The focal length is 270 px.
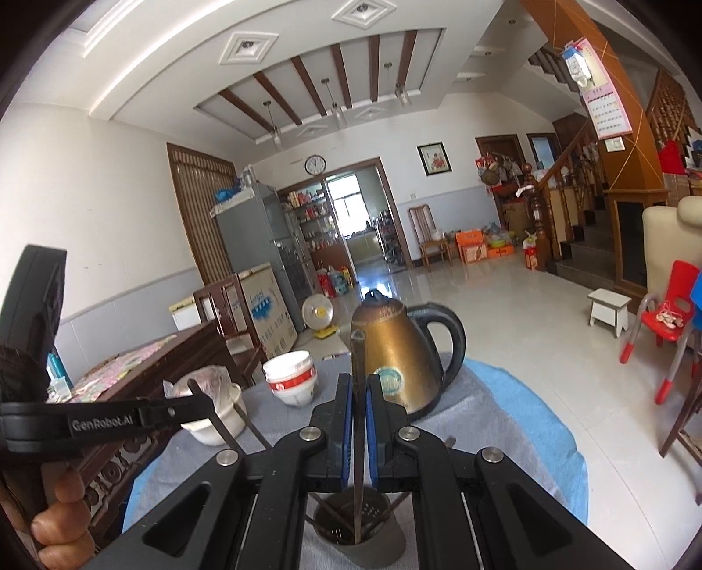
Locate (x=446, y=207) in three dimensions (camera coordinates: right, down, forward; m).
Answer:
(1.572, -1.758, 4.222)

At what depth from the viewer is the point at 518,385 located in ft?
1.38

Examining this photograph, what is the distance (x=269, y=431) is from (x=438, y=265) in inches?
160.10

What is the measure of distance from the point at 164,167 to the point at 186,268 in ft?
3.65

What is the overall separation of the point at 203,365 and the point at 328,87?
336.5cm

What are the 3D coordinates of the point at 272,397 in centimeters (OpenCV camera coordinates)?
(-22.1, 23.5, 67.2)

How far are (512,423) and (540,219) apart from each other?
2.92 metres

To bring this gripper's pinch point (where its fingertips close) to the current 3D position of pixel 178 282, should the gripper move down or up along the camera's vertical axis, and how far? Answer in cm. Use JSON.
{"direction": "up", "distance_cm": 27.4}

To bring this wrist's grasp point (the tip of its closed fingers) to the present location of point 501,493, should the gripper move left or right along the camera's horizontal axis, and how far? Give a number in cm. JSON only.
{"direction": "right", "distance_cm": 3.7}

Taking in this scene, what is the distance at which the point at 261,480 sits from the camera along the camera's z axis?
0.06m

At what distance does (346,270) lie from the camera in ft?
14.89

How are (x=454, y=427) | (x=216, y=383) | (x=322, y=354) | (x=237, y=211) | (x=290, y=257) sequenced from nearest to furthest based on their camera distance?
(x=454, y=427), (x=216, y=383), (x=322, y=354), (x=237, y=211), (x=290, y=257)

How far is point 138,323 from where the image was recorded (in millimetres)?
1468

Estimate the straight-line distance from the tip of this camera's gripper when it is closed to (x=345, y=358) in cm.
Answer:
65.3

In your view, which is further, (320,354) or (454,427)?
(320,354)

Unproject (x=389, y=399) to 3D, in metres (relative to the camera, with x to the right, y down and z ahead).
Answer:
(0.056, 0.149, 0.428)

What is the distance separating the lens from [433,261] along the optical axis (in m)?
4.42

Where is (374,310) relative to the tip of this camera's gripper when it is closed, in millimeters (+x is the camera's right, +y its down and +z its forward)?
(29, -34, 303)

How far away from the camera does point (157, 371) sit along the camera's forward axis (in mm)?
616

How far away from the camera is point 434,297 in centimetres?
287.6

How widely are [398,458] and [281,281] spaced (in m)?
2.98

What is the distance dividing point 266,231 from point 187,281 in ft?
3.38

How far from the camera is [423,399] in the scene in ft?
1.43

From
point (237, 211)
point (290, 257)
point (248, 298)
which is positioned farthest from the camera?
point (290, 257)

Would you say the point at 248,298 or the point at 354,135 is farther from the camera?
the point at 354,135

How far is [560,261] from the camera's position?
7.282ft

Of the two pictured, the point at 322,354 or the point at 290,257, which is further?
the point at 290,257
